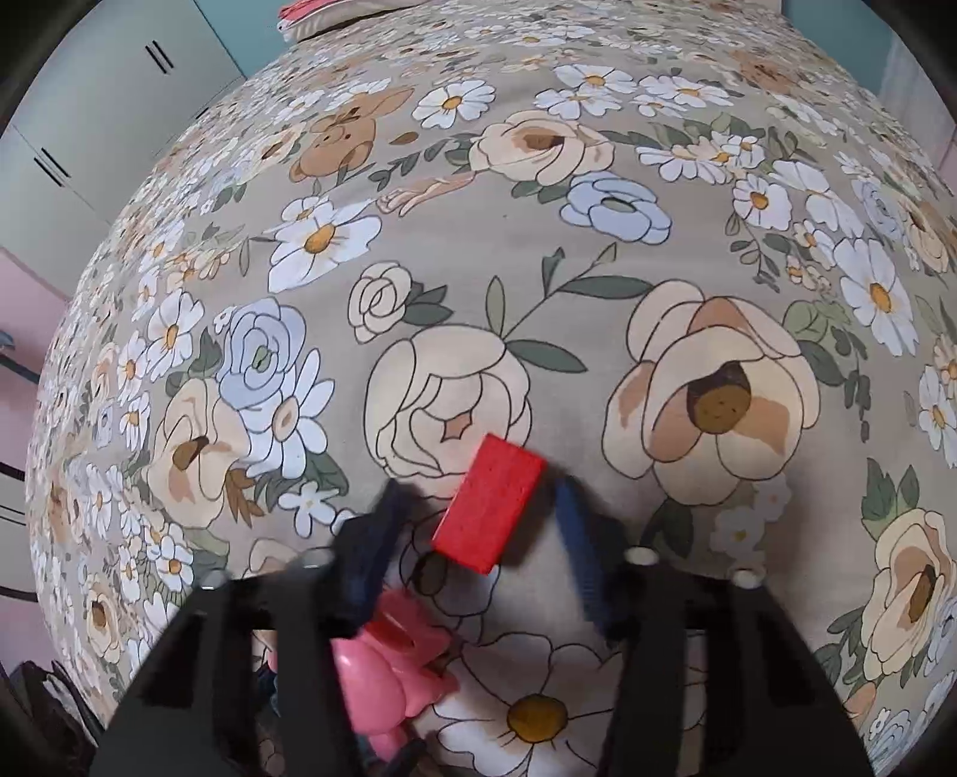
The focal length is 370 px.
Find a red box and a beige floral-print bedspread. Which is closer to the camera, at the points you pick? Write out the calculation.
Red box: at (483, 513), depth ≈ 9.8 cm
Beige floral-print bedspread: at (639, 244), depth ≈ 13.6 cm
Depths: 9.8 < 13.6
Closer to the camera: red box
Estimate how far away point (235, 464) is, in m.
0.141
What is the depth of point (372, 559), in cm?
8.1
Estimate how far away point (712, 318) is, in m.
0.120
